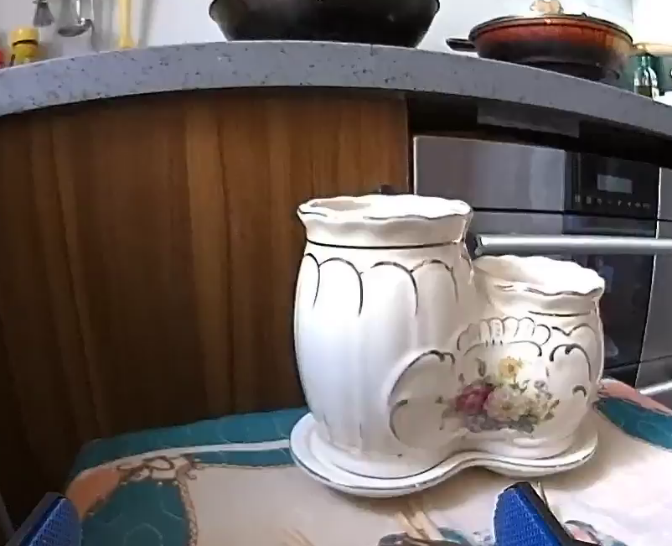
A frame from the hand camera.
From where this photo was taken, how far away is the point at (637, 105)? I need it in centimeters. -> Relative to the camera, the point at (637, 105) sits at a depth of 54.8 centimeters.
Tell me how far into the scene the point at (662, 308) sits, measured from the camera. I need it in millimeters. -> Looking through the camera, the point at (662, 308) is about 657 millimeters away.
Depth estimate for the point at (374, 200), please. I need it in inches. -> From the viewpoint of this photo, the point at (374, 200) is 11.4 inches away.
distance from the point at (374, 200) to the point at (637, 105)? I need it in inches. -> Measured in 3D, the distance from the point at (374, 200) to the point at (637, 105) is 18.8 inches.
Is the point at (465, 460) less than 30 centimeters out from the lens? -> yes
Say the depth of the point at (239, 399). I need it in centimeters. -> The point at (239, 399) lies at roughly 50.0 centimeters from the camera.
